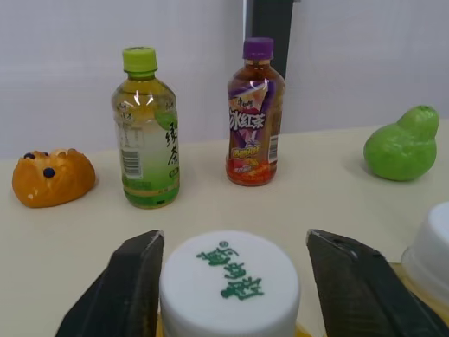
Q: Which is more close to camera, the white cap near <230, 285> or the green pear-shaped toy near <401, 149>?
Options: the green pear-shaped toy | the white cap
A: the white cap
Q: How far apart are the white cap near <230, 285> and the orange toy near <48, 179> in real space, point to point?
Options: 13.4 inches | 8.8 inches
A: 13.4 inches
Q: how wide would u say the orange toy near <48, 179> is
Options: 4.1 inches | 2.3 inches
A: 2.3 inches
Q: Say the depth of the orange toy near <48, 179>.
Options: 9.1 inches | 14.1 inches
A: 14.1 inches
